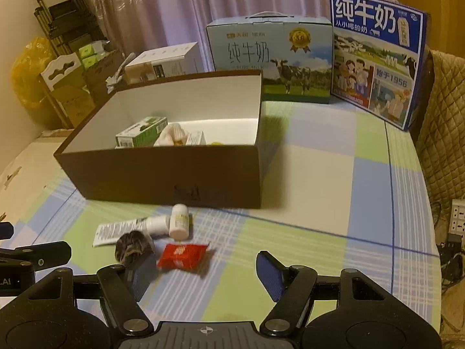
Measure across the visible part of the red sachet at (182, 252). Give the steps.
Actual size ≈ 3.3 cm
Edge pixels: (182, 244), (182, 269)
Size in pixels = 269 − 244 = 25 px
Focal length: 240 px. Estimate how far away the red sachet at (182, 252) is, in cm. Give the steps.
Depth = focal length × actual size / size in pixels = 240 × 3.3 / 25 = 31.7 cm
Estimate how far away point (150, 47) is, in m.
1.522
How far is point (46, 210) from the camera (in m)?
0.449
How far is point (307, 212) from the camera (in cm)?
32.9
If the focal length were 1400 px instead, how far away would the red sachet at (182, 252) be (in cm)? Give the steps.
Depth = focal length × actual size / size in pixels = 1400 × 3.3 / 25 = 184.8 cm
